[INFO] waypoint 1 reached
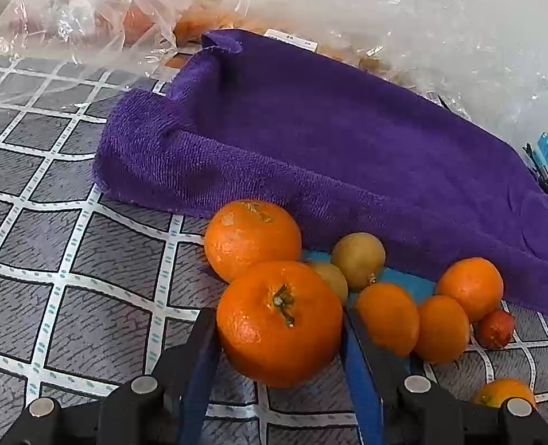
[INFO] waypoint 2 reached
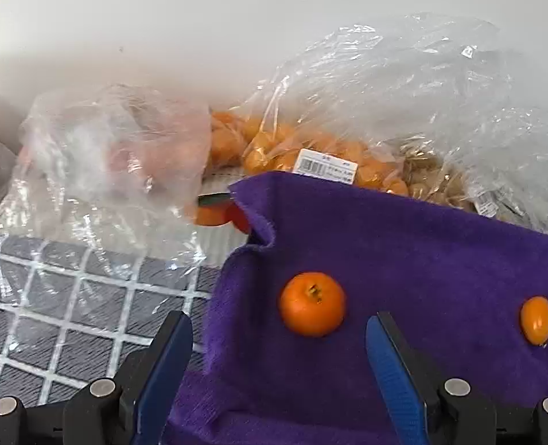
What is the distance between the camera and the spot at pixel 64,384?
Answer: Roughly 7.0 in.
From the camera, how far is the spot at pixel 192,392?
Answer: Roughly 6.0 in.
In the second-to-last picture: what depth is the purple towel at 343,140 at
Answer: Roughly 10.4 in.
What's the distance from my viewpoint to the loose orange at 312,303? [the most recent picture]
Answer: Roughly 8.2 in.
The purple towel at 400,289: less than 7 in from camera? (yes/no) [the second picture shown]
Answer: No.
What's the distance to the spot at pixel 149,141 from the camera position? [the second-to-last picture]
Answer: Roughly 5.7 in.
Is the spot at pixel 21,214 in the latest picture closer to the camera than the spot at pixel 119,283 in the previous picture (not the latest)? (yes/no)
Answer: No.
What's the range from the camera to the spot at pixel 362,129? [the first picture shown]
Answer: Roughly 11.4 in.
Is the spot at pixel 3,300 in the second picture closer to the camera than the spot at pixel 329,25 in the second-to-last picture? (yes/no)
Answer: Yes.
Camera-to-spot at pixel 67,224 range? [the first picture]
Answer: Roughly 5.4 in.
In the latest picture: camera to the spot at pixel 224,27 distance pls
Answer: Roughly 13.3 in.
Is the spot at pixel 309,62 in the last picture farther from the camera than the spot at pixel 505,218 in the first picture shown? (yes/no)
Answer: Yes.
